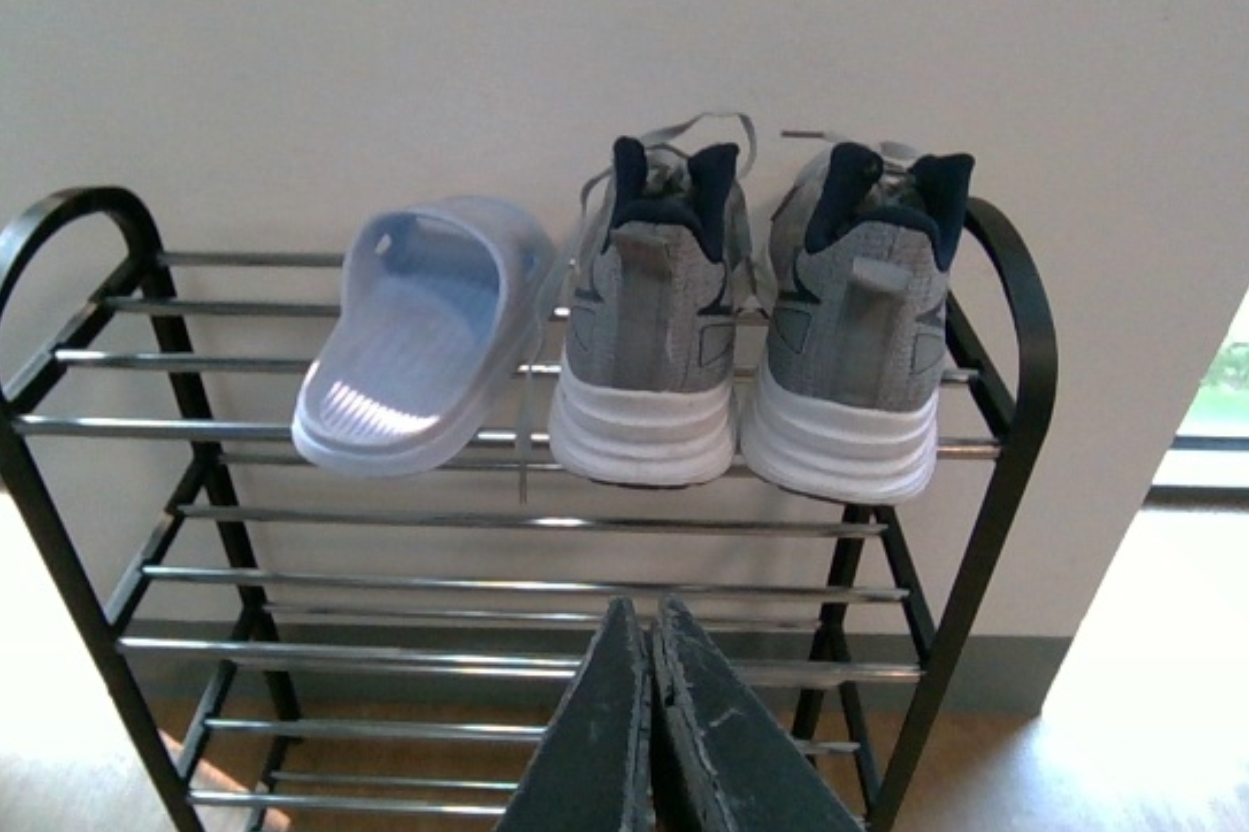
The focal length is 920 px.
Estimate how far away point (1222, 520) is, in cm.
108.0
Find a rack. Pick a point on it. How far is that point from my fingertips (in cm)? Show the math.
Where the fingertips would meet: pixel (645, 625), depth ≈ 10.0 cm
Rack: pixel (274, 697), depth ≈ 81.3 cm
Ahead = object depth - fingertip depth = 81.3 - 10.0 = 71.3 cm
Right of the fingertips ≈ -27.4 cm
Down from the fingertips ≈ 22.5 cm
Straight-line distance = √(ahead² + right² + down²) = √(71.3² + (-27.4)² + 22.5²) = 79.6 cm
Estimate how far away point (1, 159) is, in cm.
52.4
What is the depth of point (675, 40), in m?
0.465
